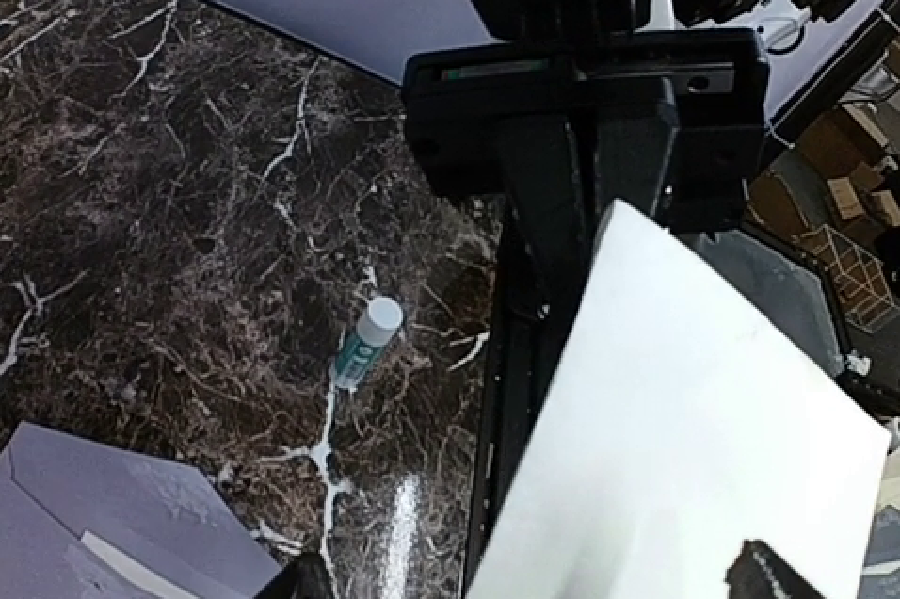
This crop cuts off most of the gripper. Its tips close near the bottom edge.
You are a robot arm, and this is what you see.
left or right for the letter at (686, 483)

Right

how far left or right do the fingers have to go to be in line with the envelope at (100, 558)

Left 23.7 cm

How far above or below the gripper's pointing line is the envelope at (100, 558) in the wrist camera image?

Down 18.9 cm

